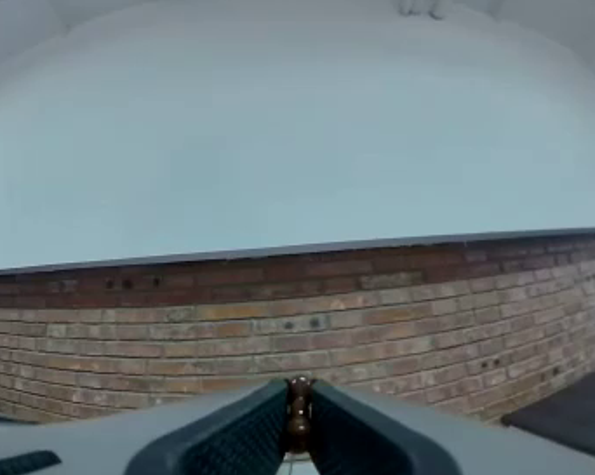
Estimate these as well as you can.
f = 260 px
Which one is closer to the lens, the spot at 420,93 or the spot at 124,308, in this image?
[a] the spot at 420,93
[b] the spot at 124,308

b

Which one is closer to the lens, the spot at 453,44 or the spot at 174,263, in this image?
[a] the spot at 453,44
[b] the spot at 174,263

b

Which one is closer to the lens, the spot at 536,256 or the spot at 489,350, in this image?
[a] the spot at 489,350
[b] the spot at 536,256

a

